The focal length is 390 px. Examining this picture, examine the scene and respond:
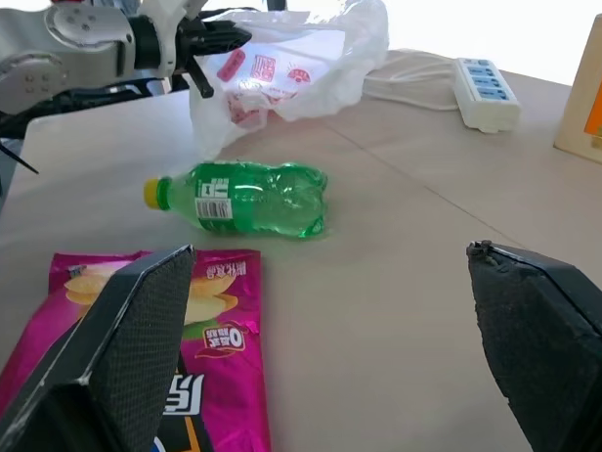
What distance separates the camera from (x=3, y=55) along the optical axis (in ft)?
0.89

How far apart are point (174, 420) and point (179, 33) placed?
0.33 meters

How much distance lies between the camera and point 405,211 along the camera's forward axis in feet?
1.17

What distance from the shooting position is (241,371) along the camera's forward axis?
0.21 metres

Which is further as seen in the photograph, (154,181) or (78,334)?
(154,181)

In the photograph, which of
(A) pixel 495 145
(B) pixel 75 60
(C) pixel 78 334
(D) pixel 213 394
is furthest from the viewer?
(A) pixel 495 145

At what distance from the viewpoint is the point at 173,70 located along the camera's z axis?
14.63 inches

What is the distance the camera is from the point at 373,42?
0.48 meters

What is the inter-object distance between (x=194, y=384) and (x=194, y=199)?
0.16 metres

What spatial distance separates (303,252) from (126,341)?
0.25m

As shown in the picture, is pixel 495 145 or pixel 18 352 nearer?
pixel 18 352

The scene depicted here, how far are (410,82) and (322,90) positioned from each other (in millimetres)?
240

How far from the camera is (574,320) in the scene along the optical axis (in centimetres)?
6.3

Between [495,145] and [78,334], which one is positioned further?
[495,145]

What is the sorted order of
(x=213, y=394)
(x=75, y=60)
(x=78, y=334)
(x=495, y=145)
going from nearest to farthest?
1. (x=78, y=334)
2. (x=213, y=394)
3. (x=75, y=60)
4. (x=495, y=145)

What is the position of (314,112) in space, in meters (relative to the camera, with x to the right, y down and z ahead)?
(0.017, -0.148, 0.500)

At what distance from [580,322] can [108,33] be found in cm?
37.0

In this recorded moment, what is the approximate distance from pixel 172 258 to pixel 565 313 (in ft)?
0.26

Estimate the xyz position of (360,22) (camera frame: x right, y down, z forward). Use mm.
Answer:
(73, -250, 472)

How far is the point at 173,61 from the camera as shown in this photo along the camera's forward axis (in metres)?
0.36

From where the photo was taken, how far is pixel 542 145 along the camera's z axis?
1.484 feet

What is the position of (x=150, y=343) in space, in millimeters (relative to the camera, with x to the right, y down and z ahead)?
(-28, 22, 72)

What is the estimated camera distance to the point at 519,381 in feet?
0.25
